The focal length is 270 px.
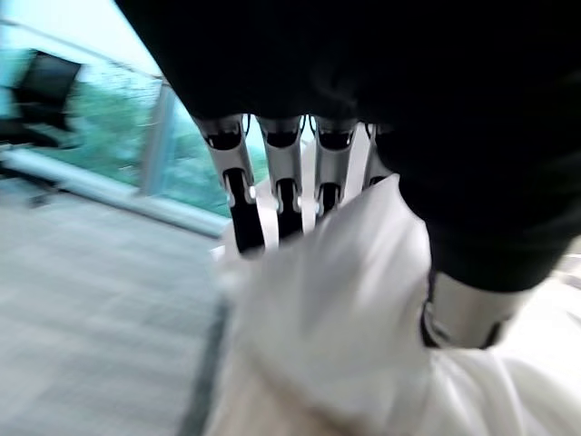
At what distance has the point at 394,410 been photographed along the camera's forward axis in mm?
102

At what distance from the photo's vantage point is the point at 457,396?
105mm

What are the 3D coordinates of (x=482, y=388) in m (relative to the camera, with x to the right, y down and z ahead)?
(0.073, 0.064, 0.109)

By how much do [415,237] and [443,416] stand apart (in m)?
0.068

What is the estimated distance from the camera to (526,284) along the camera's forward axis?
72 mm

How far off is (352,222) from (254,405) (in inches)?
3.31

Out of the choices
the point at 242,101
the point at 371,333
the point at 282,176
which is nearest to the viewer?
the point at 242,101

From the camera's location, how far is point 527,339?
135 mm

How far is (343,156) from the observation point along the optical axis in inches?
4.91

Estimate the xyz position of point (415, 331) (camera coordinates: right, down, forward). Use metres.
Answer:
(0.044, 0.039, 0.103)

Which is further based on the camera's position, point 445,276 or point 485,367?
point 485,367

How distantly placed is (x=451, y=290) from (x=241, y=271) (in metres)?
0.083

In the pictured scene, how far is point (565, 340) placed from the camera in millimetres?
140

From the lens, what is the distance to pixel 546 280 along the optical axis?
0.238ft

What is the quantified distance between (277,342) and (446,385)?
0.220 feet

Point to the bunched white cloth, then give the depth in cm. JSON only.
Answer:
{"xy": [346, 318], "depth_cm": 10.8}

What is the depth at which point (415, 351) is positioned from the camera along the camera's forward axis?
10.4 centimetres

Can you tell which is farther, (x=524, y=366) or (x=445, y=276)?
(x=524, y=366)
